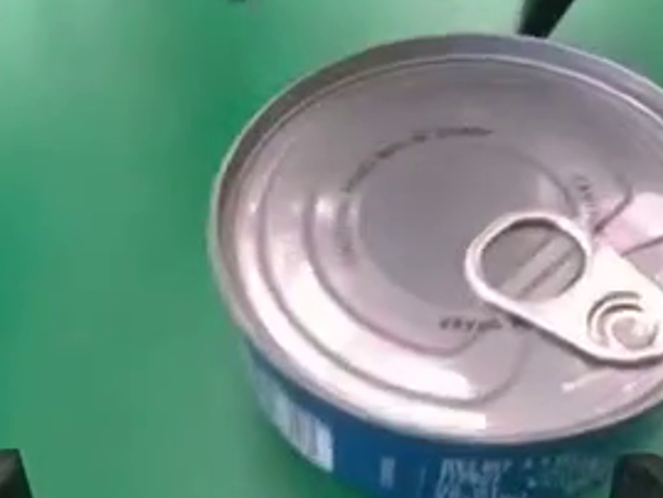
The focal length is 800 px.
Let's figure out how wide the blue-labelled tin located at column 486, row 237 is. Use a full sentence. -> Width-wise, the blue-labelled tin located at column 486, row 237 comes in at 3.2 in.
